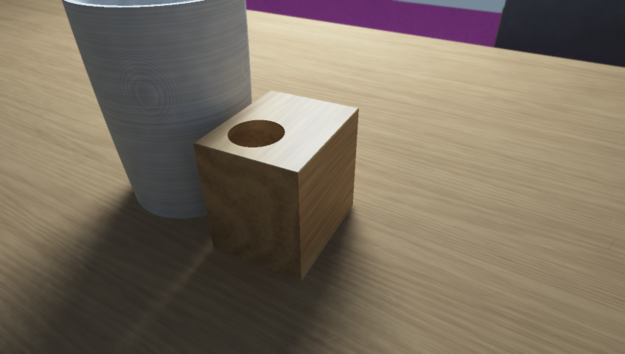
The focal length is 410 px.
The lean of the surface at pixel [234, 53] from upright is 1 degree.
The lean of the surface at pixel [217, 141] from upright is 90 degrees.
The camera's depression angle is 35 degrees.
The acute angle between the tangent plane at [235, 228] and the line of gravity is 0 degrees.
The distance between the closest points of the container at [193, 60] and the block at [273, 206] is 8 millimetres.
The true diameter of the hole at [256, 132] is 32 millimetres.
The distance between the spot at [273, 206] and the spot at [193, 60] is 92 millimetres.
